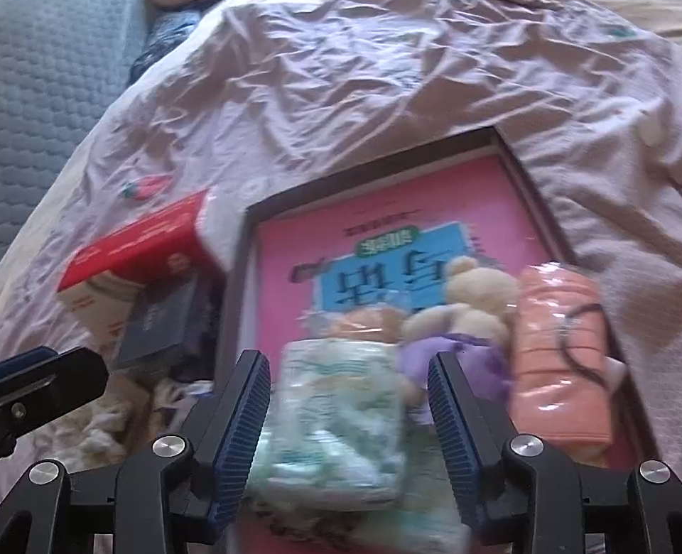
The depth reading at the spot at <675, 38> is 34.7 centimetres.
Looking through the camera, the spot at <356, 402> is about 18.8 centimetres away.
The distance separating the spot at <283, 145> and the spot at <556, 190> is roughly 30.9 centimetres.
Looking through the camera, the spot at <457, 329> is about 21.0 centimetres away.
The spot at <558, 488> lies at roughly 6.4 centimetres from the camera.
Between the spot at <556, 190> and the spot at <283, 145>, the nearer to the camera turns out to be the spot at <556, 190>.
